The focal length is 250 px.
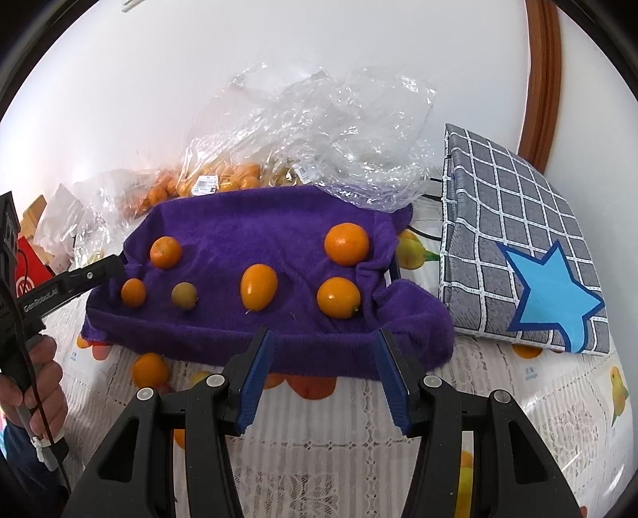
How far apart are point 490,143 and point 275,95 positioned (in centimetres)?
35.9

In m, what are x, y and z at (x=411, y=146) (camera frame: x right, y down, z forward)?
(0.102, -0.148, 0.250)

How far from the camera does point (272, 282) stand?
0.201m

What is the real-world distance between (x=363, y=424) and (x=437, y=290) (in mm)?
141

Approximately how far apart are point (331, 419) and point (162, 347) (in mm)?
153

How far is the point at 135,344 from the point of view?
0.582 ft

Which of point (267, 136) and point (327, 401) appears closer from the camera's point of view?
point (327, 401)

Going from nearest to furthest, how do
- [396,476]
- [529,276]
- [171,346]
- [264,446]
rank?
[396,476] < [264,446] < [171,346] < [529,276]

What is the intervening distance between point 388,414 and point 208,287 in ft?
0.666

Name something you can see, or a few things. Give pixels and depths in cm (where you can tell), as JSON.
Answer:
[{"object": "purple towel", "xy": [255, 223], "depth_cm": 30.0}, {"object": "dull greenish fruit", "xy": [184, 295], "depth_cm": 20.3}, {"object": "blue star", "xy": [557, 293]}, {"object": "lace tablecloth", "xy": [351, 438]}, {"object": "loose orange", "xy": [150, 369], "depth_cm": 14.9}]

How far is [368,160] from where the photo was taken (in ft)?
0.942

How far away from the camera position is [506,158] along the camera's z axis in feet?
0.888

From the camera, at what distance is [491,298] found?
0.590ft

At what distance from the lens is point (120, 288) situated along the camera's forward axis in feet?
0.724

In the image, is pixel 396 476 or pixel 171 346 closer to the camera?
pixel 396 476

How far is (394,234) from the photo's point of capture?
222mm

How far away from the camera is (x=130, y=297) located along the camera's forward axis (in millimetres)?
201

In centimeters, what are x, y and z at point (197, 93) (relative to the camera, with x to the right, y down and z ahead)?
(-24.3, -33.9, 33.1)
